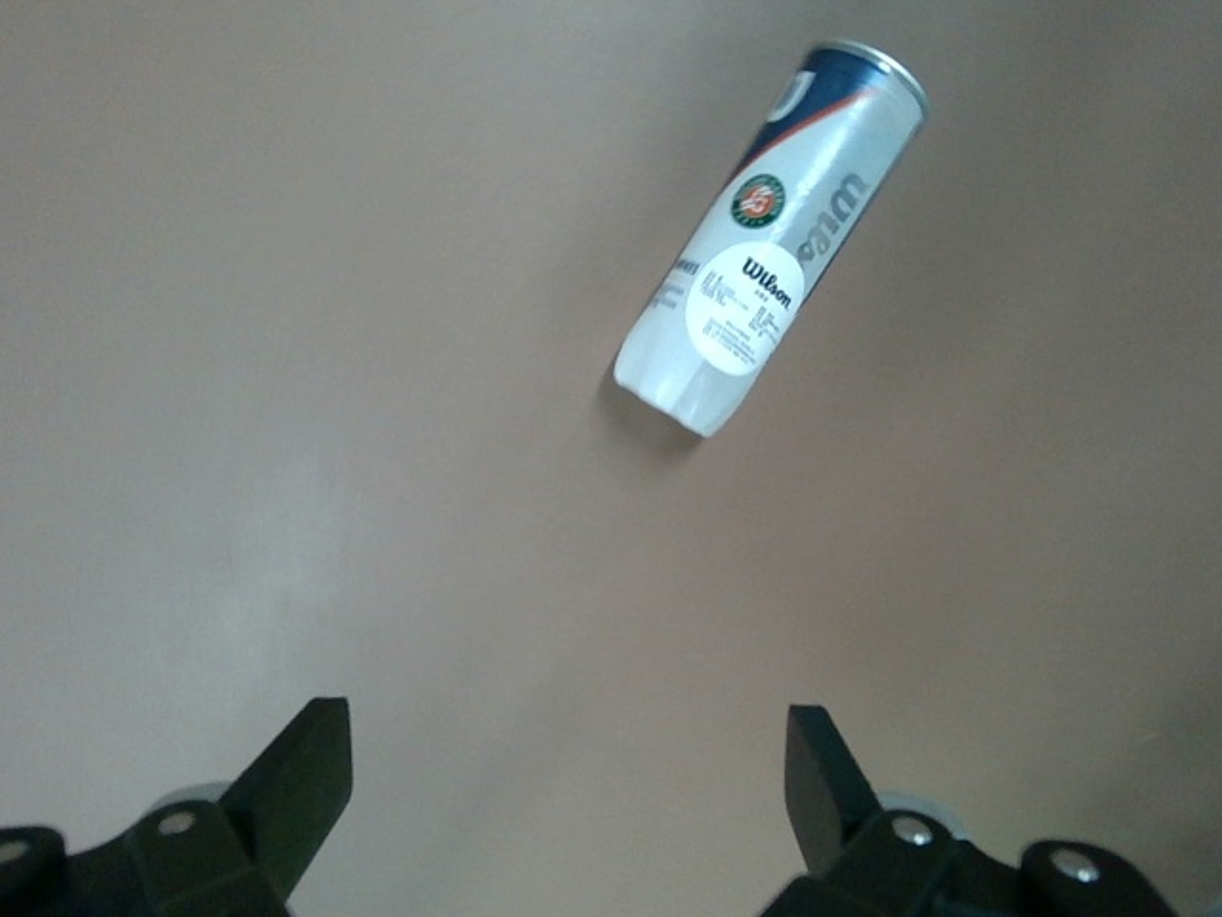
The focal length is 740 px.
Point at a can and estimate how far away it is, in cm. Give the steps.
Position in the image: (846, 115)
Endpoints: (657, 408), (885, 56)
Size in the image = √((885 − 657)² + (408 − 56)²) = 419 px
True size ≈ 21.5 cm
Depth = focal length × true size / size in the image = 740 × 21.5 / 419 = 38.0 cm
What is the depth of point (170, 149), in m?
0.396
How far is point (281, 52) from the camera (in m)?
0.394
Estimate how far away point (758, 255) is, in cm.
38.6
